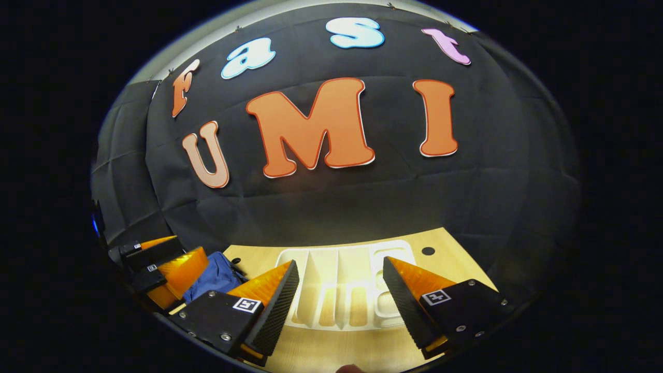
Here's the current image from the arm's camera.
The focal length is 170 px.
Prompt: Range to point (451, 279)? Tell me briefly.
Response: Approximately 14.1 in.

Prompt: Estimate the camera's range to point (377, 231). Tell me briefly.
Response: Point (377, 231) sits about 25.5 in away.

Prompt: What's the distance to point (257, 185) from the camera position? Tell me briefly.
Response: It's about 22.1 in away.

Prompt: Tell me the distance between point (377, 231) and point (252, 145). Tell me briefly.
Response: Estimated: 23.4 in.

Prompt: I want to know how far point (220, 125) is from point (451, 279). Tell me briefly.
Response: Around 38.7 in.

Prompt: I'd like the distance from the camera to point (220, 125). Tell me briefly.
Response: 17.8 in, roughly.

